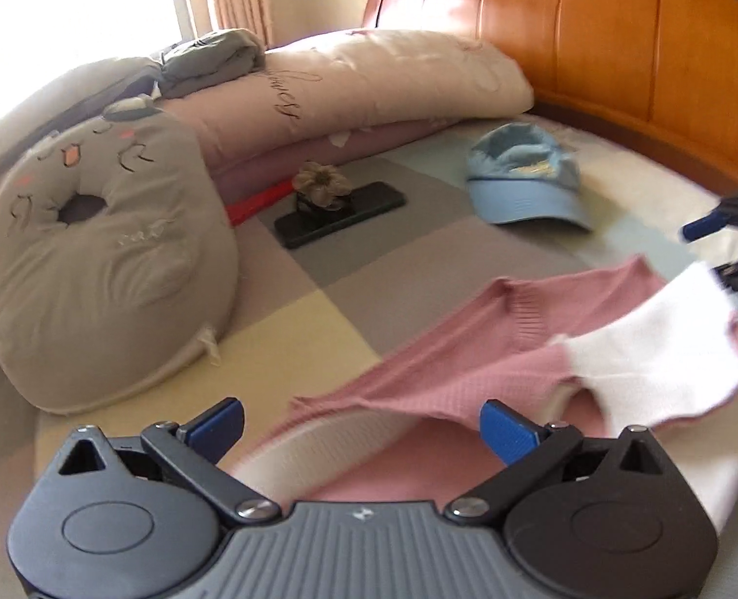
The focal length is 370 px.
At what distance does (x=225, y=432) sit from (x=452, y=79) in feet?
2.20

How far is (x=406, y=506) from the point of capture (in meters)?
0.06

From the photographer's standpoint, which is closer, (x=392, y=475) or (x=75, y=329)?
(x=392, y=475)

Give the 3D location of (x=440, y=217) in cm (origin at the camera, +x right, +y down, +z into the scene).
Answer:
(8.2, -9.5, 41.0)

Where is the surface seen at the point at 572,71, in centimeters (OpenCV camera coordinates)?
(46.9, -53.1, 62.1)

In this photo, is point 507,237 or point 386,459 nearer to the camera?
point 386,459

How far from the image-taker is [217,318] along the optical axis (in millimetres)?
302

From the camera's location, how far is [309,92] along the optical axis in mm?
458

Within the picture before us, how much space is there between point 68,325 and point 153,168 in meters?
0.17

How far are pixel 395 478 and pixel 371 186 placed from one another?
0.38 meters

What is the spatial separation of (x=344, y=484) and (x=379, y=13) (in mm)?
1471

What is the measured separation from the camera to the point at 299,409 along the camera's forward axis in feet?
0.74

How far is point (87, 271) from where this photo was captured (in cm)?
25.7

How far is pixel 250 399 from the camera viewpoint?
259 mm

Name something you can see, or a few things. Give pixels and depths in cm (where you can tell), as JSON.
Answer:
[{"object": "bed", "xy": [318, 319], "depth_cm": 31.1}, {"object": "pink-and-white sweater", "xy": [474, 373]}]

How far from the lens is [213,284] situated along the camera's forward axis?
0.985ft

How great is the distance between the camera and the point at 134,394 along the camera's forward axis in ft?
0.87
